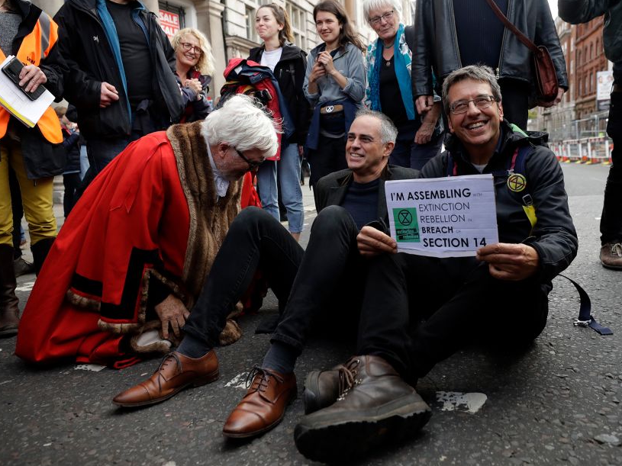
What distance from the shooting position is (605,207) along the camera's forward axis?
3.63 m

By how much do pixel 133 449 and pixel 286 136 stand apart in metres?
3.31

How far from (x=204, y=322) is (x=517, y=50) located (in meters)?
2.42

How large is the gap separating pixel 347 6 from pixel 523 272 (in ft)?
111

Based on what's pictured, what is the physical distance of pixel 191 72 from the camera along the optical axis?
4748 mm

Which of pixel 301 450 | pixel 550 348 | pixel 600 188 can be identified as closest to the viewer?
pixel 301 450

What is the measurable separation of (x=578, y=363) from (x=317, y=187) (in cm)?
155

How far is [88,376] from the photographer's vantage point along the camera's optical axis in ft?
7.35

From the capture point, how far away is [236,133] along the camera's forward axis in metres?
2.40

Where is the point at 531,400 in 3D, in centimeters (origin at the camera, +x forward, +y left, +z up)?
(178, -76, -58)

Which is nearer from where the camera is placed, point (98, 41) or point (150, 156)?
point (150, 156)

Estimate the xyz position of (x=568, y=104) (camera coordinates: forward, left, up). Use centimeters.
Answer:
(6575, -3297, 1639)

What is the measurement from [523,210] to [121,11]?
299 cm

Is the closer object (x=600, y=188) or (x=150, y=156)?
(x=150, y=156)

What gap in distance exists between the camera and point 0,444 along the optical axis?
173cm

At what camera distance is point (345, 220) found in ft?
6.63

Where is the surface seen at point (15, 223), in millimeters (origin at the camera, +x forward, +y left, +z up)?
(4977, 2803, 87)

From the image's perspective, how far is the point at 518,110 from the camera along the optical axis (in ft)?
10.4

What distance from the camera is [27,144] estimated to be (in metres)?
2.97

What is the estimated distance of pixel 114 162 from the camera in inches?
97.3

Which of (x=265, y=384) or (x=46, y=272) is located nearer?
(x=265, y=384)

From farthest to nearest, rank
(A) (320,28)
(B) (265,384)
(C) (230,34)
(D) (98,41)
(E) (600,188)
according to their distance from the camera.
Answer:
(C) (230,34), (E) (600,188), (A) (320,28), (D) (98,41), (B) (265,384)

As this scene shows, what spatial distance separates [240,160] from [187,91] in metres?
2.13
